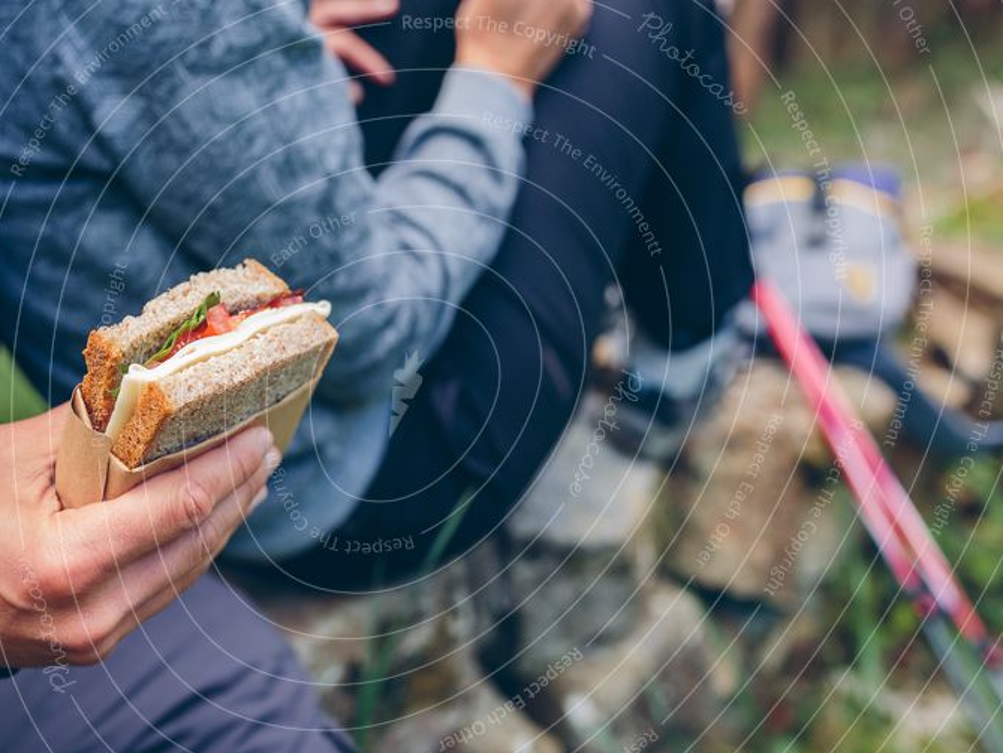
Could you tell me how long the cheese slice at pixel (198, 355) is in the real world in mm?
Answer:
103
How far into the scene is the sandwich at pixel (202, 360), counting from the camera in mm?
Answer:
609
